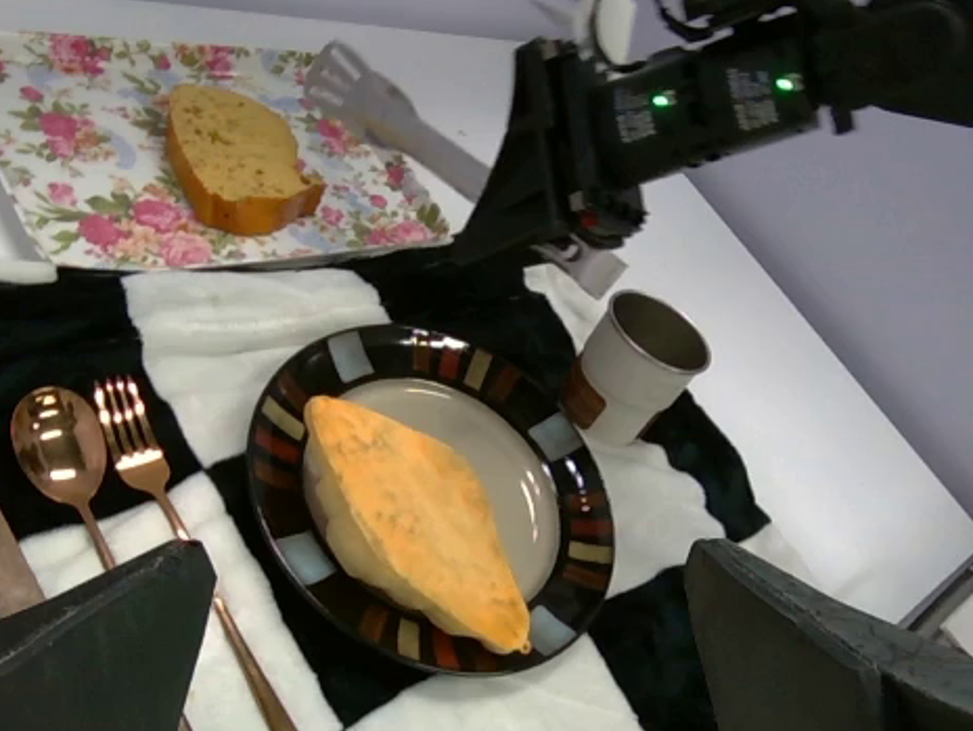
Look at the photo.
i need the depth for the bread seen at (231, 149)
Around 21.2 inches.

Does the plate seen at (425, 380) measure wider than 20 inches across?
No.

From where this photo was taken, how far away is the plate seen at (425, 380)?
Around 19.9 inches.

